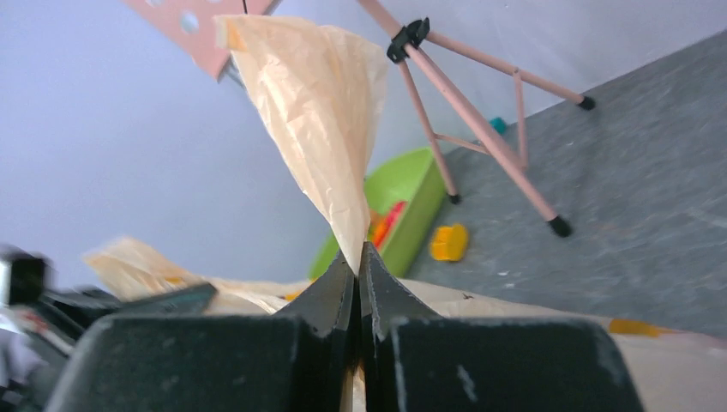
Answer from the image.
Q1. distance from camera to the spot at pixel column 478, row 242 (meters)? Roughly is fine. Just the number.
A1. 0.58

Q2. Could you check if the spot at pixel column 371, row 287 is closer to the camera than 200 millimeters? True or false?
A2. true

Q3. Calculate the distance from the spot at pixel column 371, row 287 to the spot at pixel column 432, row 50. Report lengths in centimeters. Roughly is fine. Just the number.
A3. 68

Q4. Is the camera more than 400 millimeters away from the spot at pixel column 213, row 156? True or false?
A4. true

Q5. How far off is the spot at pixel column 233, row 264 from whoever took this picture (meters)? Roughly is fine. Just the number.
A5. 0.87

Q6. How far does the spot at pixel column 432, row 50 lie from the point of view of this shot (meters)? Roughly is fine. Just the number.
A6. 0.68

